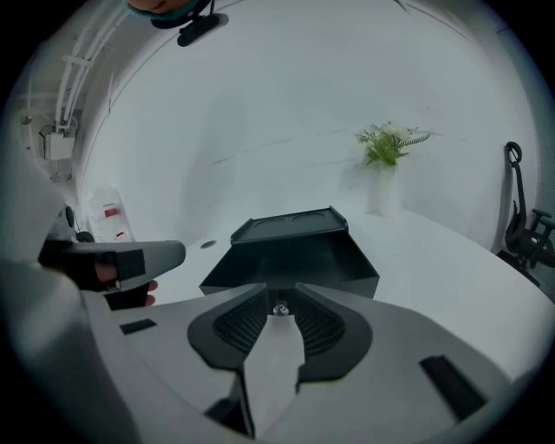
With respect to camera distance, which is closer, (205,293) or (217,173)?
(205,293)

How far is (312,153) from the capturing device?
0.407m

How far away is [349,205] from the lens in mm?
440

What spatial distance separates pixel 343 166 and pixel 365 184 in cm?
10.3

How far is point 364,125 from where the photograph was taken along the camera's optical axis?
343 mm

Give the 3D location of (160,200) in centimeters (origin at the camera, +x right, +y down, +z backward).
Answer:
(-64.4, -11.3, -56.9)

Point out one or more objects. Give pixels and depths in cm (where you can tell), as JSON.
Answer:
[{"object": "small shiny knob", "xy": [281, 309]}, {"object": "white vase", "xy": [389, 191], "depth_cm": 32.8}, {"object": "drawer", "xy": [291, 260], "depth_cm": 27.1}]

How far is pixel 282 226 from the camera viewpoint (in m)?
0.293

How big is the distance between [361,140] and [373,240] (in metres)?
0.280

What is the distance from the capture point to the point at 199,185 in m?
0.505

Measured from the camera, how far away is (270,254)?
274 millimetres

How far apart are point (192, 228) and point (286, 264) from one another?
0.556 metres

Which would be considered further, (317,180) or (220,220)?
(220,220)

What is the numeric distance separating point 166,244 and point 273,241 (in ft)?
0.582

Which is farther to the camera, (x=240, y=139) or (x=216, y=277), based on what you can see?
(x=240, y=139)

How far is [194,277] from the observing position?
0.292 m

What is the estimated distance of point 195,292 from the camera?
0.243m

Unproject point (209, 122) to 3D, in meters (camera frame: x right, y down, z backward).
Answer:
(-0.277, -0.395, -0.414)
